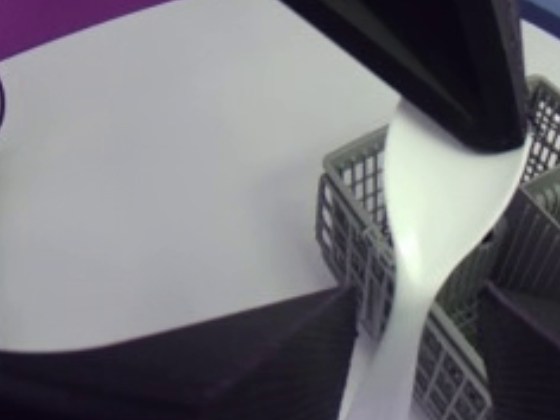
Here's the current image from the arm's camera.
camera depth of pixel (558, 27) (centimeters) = 16.3
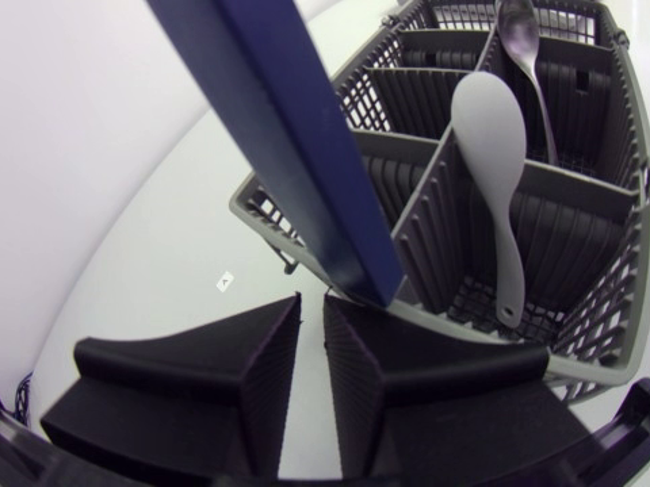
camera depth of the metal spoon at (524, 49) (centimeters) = 11.2
